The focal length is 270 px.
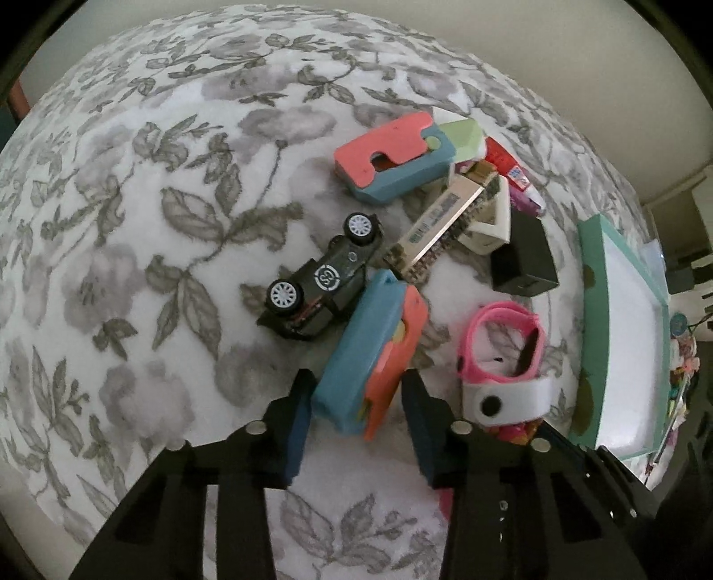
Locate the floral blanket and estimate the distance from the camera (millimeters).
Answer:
(134, 201), 124 millimeters

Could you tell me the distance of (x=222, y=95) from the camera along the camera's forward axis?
150mm

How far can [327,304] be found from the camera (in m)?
0.117

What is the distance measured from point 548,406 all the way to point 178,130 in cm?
29.2

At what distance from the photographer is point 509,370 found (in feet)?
0.506

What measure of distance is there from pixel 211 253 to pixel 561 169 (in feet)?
1.162

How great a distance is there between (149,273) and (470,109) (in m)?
0.304

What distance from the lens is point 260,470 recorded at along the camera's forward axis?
0.212 ft

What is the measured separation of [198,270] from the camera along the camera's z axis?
127mm

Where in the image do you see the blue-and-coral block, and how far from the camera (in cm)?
(370, 353), 10.5 cm

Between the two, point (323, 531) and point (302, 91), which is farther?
point (302, 91)

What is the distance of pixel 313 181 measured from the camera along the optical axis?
151 millimetres

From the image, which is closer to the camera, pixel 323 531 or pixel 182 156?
pixel 323 531

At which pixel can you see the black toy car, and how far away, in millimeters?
(323, 281), 117 millimeters

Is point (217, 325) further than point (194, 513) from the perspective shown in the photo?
Yes

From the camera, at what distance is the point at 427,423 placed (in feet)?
0.277

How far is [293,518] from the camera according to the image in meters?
0.111

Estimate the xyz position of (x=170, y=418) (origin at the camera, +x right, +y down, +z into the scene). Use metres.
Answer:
(-0.095, 0.057, 0.109)

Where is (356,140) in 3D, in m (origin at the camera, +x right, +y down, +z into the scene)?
(0.001, -0.096, 0.138)

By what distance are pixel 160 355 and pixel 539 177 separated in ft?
1.095
